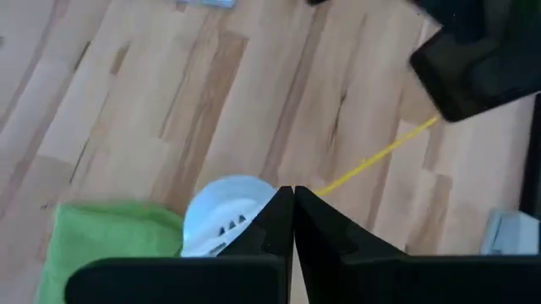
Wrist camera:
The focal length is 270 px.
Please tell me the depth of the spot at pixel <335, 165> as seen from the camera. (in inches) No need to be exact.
About 13 inches.
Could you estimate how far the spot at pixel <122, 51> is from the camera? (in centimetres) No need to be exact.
The camera is 33 centimetres from the spot at pixel <122, 51>.
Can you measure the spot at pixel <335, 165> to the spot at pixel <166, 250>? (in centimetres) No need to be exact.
Around 21 centimetres, point to point.
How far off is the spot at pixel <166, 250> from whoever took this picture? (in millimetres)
278 millimetres from the camera.
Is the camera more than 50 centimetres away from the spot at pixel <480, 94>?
No
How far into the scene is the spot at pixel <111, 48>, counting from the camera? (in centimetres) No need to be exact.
Maybe 33 centimetres.
